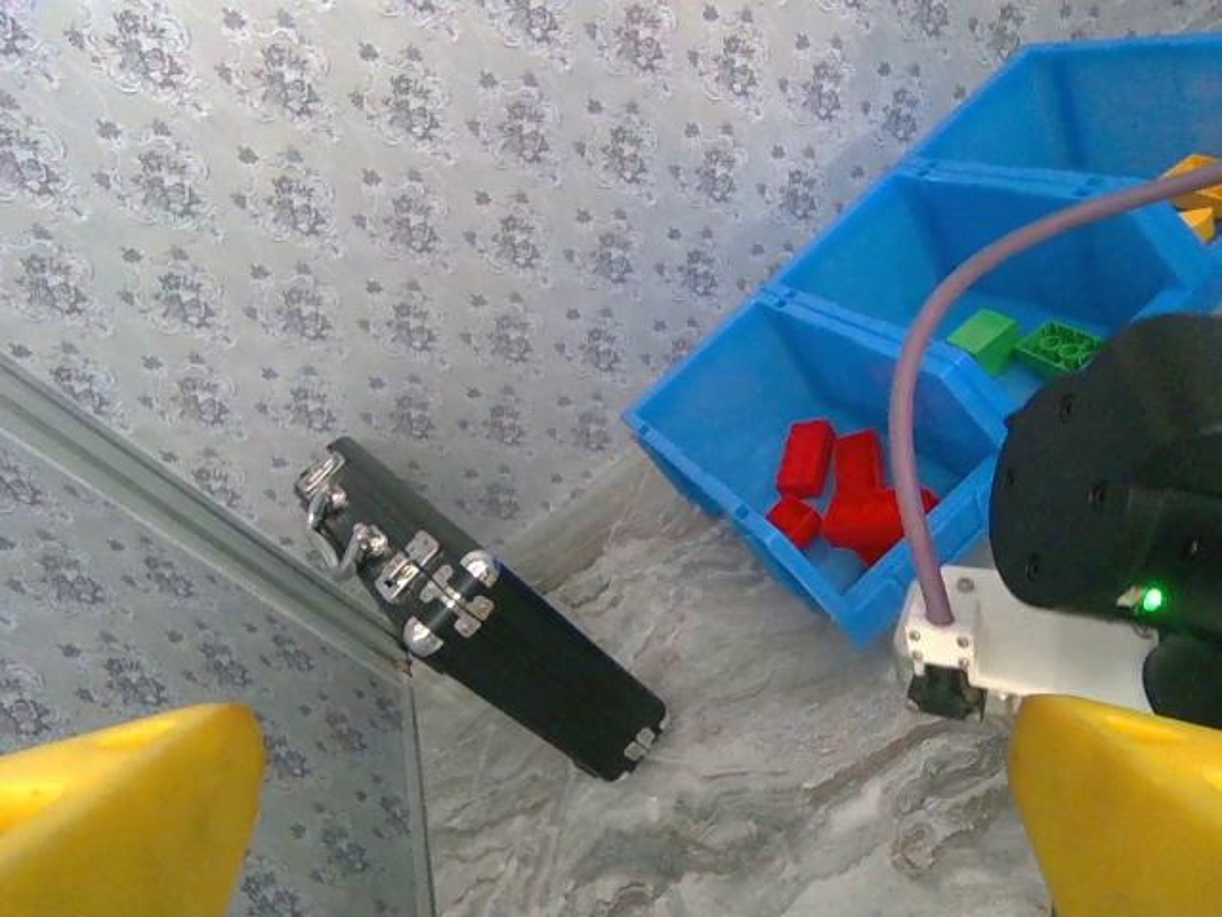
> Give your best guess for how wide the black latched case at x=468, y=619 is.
2.5 inches
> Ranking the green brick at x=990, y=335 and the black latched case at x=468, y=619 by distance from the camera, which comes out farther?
The green brick
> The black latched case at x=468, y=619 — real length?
12.9 inches
